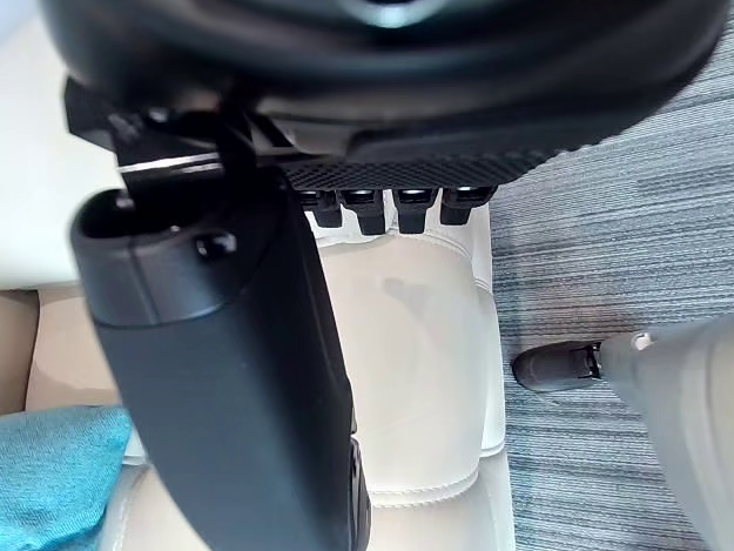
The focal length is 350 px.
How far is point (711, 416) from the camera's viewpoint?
0.642 ft

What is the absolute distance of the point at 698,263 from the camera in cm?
49.3

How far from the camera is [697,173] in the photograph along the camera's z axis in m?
0.516

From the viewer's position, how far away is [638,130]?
1.843 feet

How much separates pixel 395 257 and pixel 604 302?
0.424 metres

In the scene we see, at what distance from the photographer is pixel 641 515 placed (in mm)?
468

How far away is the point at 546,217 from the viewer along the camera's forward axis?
59.0 centimetres

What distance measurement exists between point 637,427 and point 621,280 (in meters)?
0.211

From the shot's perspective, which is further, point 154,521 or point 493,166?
point 154,521

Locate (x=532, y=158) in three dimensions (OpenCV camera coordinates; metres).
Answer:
(0.031, -0.022, 0.066)

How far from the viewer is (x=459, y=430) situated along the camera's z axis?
276 millimetres

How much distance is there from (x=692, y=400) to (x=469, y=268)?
7.38 inches

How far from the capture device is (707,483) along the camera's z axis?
197 millimetres

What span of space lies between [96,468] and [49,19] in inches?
15.52

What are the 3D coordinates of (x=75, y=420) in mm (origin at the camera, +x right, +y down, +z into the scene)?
(-258, 128, 314)

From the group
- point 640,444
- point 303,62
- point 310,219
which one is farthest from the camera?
point 640,444

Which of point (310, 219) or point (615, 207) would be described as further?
point (615, 207)

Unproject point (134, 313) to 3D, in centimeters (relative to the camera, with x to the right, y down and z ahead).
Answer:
(-2.7, 0.4, 4.2)

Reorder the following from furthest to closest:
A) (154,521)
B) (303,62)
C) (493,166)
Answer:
(154,521) > (493,166) > (303,62)

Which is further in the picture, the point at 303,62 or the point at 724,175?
the point at 724,175

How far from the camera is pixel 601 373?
464mm

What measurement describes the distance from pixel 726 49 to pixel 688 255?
0.350m

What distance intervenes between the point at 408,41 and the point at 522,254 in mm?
610
